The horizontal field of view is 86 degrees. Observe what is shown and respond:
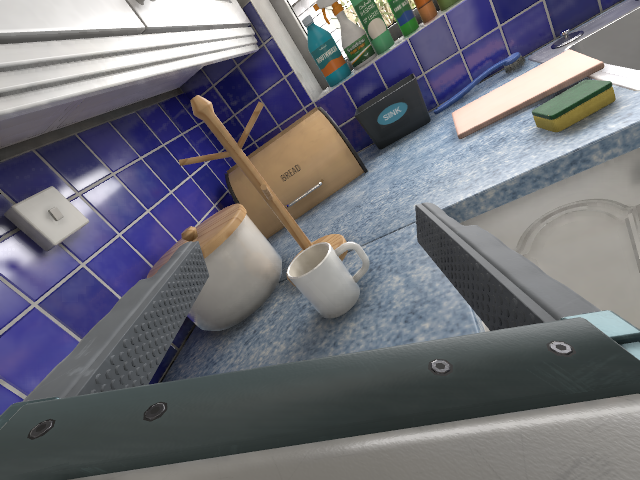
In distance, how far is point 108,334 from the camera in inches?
4.77

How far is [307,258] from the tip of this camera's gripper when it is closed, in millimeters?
337

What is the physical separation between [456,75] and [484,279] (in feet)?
3.485

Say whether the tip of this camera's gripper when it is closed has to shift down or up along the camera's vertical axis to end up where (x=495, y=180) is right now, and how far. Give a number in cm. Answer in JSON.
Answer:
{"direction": "up", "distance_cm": 9.7}

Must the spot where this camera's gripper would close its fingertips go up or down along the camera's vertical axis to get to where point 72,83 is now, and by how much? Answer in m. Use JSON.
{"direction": "up", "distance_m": 0.191}

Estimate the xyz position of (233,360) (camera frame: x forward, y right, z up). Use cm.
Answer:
(58.6, -14.7, -20.4)

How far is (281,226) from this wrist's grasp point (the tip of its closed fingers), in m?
0.781

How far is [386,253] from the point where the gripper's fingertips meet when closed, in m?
0.385

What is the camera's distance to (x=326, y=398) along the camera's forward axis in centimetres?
6.7

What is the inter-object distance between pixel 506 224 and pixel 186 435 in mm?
649

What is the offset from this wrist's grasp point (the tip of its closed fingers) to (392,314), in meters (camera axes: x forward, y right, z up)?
(0.242, 0.101, -0.096)

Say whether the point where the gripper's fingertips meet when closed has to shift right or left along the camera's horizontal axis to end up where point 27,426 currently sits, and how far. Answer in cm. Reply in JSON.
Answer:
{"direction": "left", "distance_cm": 5.5}

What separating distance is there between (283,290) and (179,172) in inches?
20.47

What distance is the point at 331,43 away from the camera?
1.078 m

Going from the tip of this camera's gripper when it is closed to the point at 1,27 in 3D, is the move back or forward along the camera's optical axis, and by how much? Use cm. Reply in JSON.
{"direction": "forward", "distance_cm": 14.0}

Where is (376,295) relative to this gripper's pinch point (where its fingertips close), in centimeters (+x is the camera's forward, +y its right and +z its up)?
(29.3, 8.8, -8.0)

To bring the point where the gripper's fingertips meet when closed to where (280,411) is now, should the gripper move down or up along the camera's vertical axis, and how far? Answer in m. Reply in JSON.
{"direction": "down", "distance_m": 0.032}

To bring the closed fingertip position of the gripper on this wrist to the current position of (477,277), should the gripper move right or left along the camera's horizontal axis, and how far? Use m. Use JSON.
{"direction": "right", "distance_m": 0.065}

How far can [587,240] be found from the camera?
0.598 meters

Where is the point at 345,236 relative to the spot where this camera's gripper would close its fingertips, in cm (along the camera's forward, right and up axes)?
(50.7, 5.9, 0.8)
